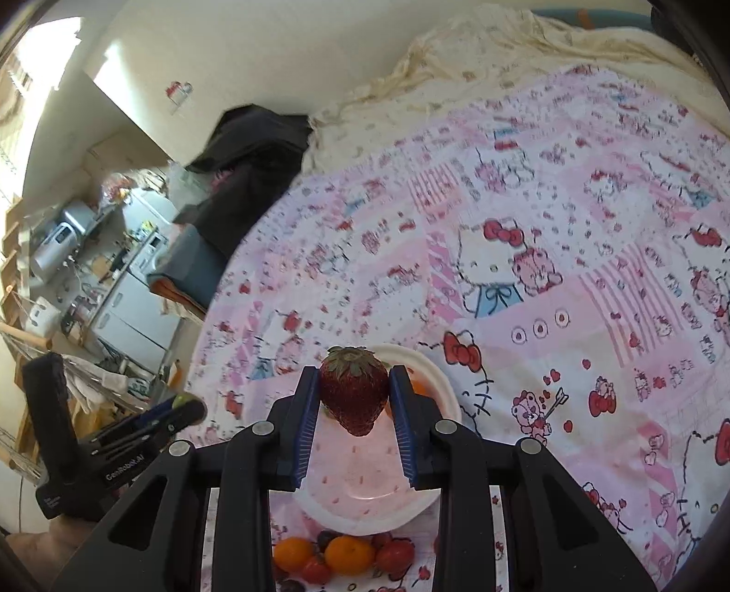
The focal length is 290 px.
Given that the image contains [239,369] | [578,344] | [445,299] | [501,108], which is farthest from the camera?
[501,108]

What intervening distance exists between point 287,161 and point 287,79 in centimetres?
58.3

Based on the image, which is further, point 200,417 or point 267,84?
point 267,84

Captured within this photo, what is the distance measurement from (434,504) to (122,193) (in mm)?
3348

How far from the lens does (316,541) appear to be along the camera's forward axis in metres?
0.20

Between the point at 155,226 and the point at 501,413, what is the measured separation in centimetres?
331.9

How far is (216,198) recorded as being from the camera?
703mm

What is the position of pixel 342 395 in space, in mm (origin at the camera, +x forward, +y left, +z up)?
(119, 10, -44)

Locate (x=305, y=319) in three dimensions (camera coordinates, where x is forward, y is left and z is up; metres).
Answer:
(0.408, 0.087, -0.035)

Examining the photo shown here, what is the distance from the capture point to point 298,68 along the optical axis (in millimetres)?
1066

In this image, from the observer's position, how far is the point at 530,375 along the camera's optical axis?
0.662ft

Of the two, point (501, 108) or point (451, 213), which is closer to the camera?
point (451, 213)

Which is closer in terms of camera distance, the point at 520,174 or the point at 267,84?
the point at 520,174

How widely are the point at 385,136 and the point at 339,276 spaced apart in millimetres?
569

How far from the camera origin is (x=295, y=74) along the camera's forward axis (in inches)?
43.04

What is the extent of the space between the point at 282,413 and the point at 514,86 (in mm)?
915

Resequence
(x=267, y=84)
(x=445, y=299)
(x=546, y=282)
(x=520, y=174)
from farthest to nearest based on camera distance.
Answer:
(x=267, y=84), (x=520, y=174), (x=445, y=299), (x=546, y=282)

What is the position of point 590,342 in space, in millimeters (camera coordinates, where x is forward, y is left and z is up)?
(178, -186, -36)

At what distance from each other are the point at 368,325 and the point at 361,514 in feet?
0.69

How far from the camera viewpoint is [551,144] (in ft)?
1.08

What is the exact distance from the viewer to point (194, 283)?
54.3 centimetres

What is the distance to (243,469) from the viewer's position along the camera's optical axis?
55 millimetres

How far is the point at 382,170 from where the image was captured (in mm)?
594
